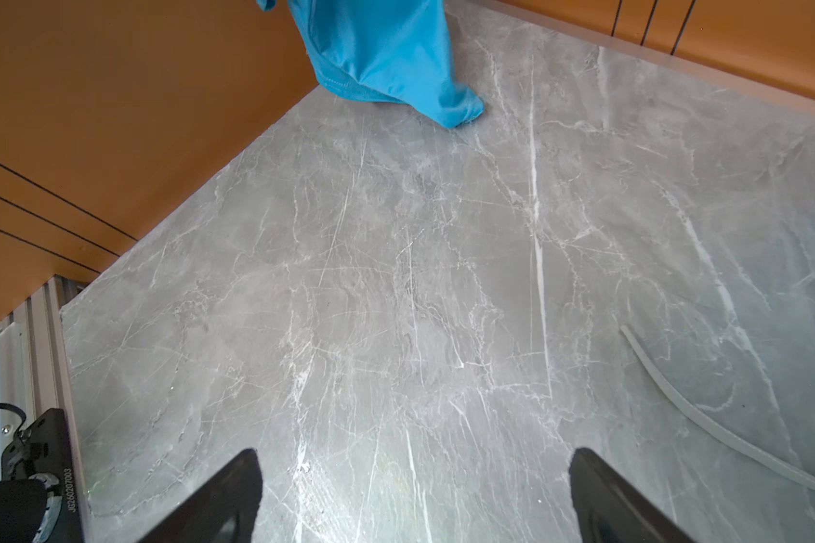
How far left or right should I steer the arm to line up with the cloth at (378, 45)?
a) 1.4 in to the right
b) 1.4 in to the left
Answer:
b)
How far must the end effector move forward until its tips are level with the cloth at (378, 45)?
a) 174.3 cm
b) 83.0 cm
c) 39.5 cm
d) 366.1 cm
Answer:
c)
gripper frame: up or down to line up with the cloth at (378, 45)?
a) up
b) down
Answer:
a)
